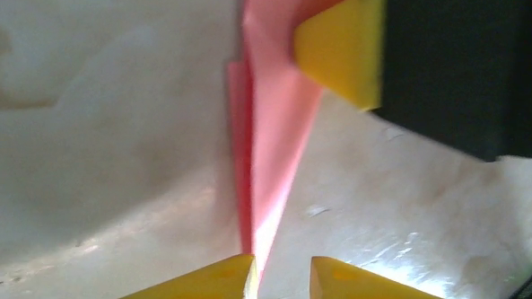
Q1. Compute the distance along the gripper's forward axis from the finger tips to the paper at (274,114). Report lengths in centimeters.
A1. Still 4.7 centimeters.

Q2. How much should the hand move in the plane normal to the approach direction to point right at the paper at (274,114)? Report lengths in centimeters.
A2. You'd move 0.4 centimeters to the left and 2.7 centimeters up.

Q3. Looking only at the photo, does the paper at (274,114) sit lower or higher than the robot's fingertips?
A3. In the photo, the paper at (274,114) appears higher than the robot's fingertips.

